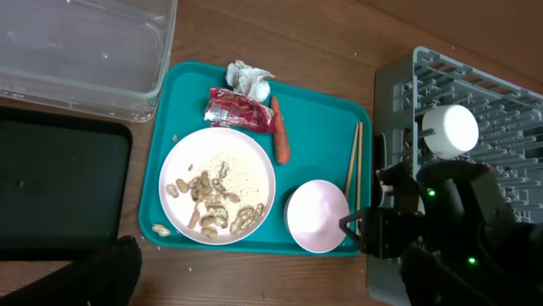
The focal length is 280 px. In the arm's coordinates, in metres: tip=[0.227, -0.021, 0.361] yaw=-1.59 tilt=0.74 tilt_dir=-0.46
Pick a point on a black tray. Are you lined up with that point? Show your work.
Black tray: pixel (58, 187)
Spot straight below the gripper: (186, 218)
Error right in the image: about -0.176 m
Error up in the image: about 0.042 m
Image right, in the arm's axes = (cos(yaw), sin(yaw)) = (cos(-1.59), sin(-1.59)) = (-0.019, -1.000)
Image up, in the arm's axes = (-sin(yaw), cos(yaw)) = (1.000, -0.019)
Move = error right * image right + error up * image up = -0.176 * (-0.019, -1.000) + 0.042 * (1.000, -0.019) = (0.045, 0.175) m
New position = tip + move = (0.227, -0.021) + (0.045, 0.175) = (0.272, 0.154) m
Length of the move = sqrt(0.045^2 + 0.175^2) = 0.181 m
Lined up (within 0.02 m)? 0.181 >= 0.02, so no
